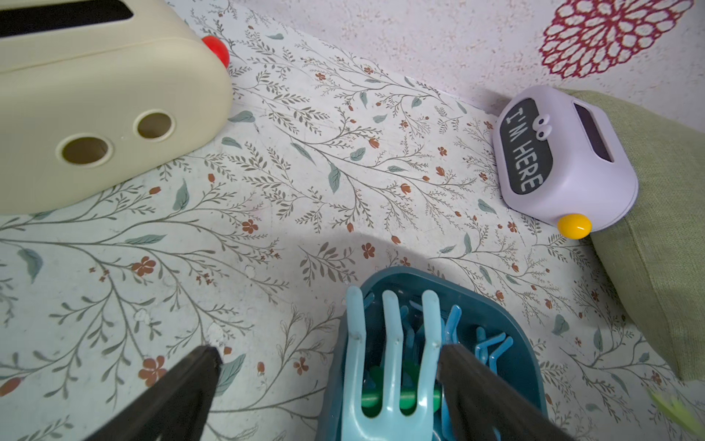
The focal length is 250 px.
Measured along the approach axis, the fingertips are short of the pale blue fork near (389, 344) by 4.3 centimetres.
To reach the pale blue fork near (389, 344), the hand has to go right.
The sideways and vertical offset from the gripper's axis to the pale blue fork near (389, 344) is 3.4 centimetres to the right and 4.9 centimetres down.
